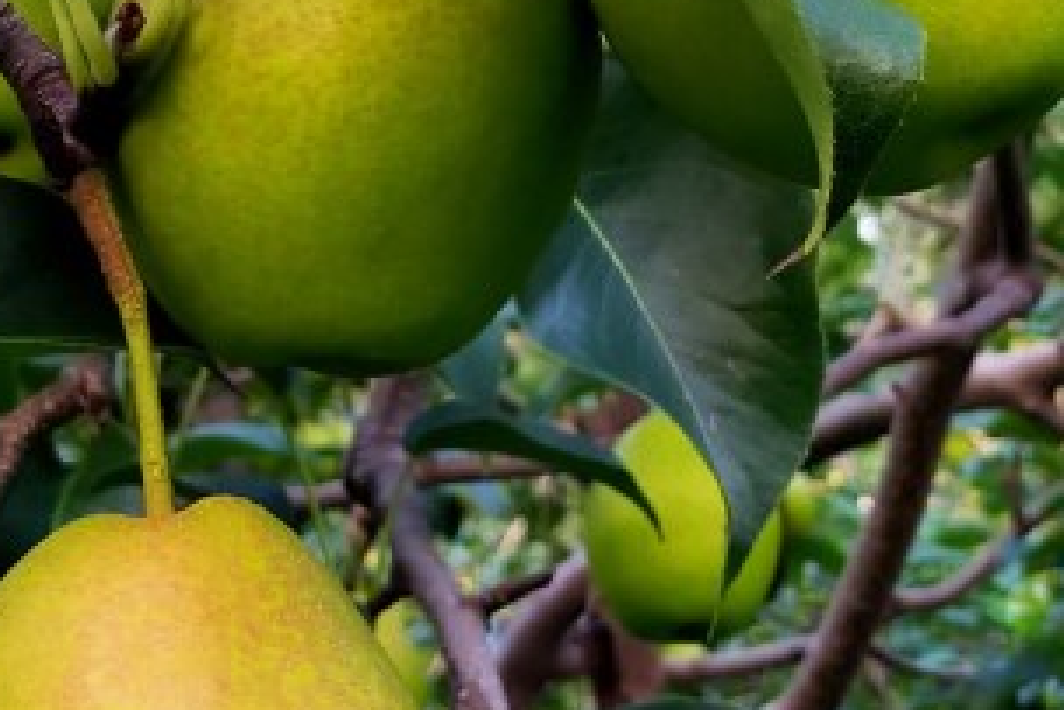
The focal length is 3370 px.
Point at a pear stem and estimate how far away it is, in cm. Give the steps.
Location: (131, 330)
Endpoints: (92, 166), (169, 512)
Size in pixels = √((169 - 92)² + (512 - 166)²) = 354 px
True size ≈ 4.5 cm
Distance = focal length × true size / size in pixels = 3370 × 4.5 / 354 = 42.8 cm
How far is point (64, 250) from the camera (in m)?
0.44
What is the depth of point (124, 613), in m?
0.39
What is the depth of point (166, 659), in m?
0.38
